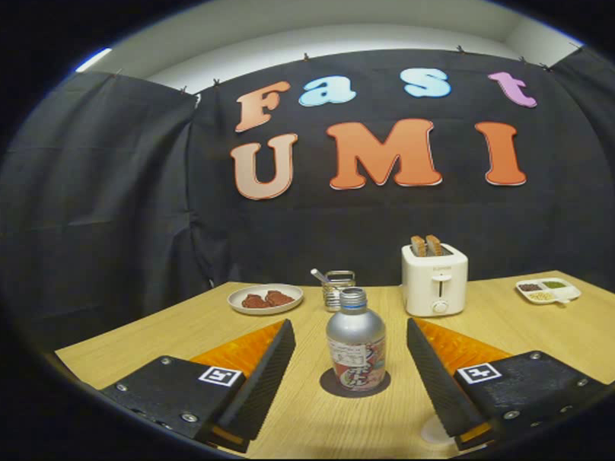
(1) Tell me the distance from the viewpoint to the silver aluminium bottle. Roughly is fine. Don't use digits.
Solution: Nine inches.
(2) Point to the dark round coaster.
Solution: (329,386)
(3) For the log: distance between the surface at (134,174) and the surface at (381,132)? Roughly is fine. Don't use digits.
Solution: Forty-three inches.
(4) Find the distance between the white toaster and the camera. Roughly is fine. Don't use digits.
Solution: Sixteen inches.
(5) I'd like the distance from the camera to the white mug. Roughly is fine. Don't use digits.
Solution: Not in this picture.
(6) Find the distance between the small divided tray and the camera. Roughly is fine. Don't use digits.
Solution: Fourteen inches.
